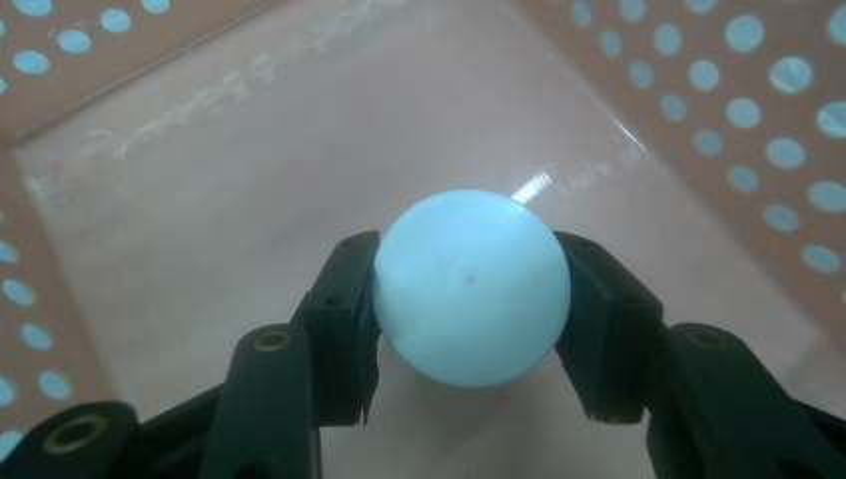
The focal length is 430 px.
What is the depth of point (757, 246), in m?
0.139
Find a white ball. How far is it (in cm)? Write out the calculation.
Position in the image: (469, 290)
Edges: (471, 190), (471, 386)
Apparent span = 386 - 190 = 196 px
True span ≈ 3.4 cm
Distance from the camera = focal length × true span / apparent span = 430 × 3.4 / 196 = 7.5 cm
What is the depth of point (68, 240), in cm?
15.1
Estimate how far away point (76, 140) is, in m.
0.161
